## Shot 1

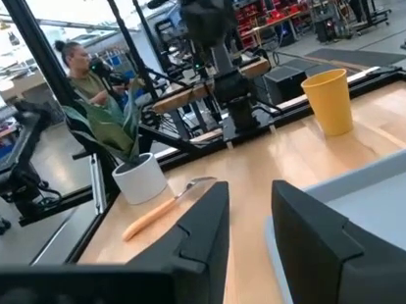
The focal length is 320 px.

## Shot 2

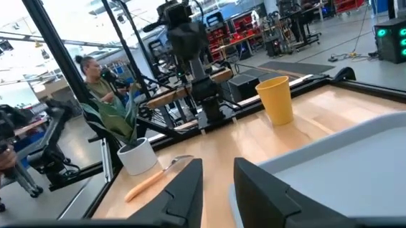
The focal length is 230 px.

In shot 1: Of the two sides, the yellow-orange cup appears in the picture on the right.
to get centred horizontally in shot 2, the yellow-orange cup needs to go left.
